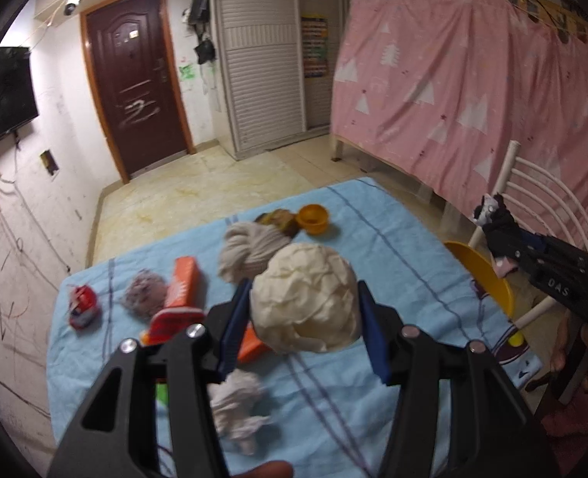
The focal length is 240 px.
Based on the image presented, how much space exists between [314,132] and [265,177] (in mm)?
903

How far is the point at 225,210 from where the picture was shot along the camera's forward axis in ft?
5.211

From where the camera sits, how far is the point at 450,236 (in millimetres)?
1241

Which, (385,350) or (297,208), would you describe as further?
(297,208)

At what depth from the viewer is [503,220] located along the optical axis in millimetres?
158

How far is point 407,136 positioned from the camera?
4.125 feet

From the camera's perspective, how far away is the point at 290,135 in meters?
2.236

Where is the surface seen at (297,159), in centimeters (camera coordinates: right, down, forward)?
(2.8, -70.5, 203.4)

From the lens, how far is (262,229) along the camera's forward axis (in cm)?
25.4

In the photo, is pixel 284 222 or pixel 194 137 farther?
pixel 194 137

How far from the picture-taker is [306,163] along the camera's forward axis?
1.963 metres

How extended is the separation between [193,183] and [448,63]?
2077 millimetres

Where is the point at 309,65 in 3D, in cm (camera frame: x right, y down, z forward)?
(13.4, -167.7, 185.0)

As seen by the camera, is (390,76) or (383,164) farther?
(383,164)

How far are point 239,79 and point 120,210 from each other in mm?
1546

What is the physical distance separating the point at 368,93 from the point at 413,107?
352 mm

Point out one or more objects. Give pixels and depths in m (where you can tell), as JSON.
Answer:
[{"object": "red wrapper", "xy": [83, 307]}, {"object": "white crumpled tissue", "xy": [238, 407], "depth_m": 0.143}, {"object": "small orange cup", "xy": [313, 218], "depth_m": 0.312}, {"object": "spotted wad", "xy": [143, 297], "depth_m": 0.219}, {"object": "blue tablecloth", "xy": [376, 241], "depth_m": 0.289}, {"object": "crumpled cream paper ball", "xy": [305, 297], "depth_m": 0.089}]

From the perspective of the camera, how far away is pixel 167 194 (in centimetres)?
181.1
